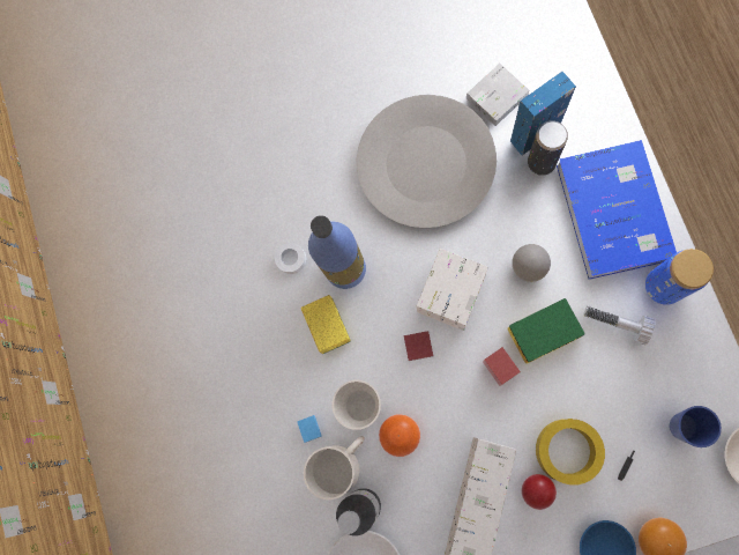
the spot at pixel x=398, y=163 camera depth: 1.40 meters.
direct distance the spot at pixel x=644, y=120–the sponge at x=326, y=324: 1.03 meters.
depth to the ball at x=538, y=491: 1.22 meters.
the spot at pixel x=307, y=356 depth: 1.35 meters.
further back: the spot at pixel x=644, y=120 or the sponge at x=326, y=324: The spot at pixel x=644, y=120.
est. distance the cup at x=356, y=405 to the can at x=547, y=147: 0.55 meters.
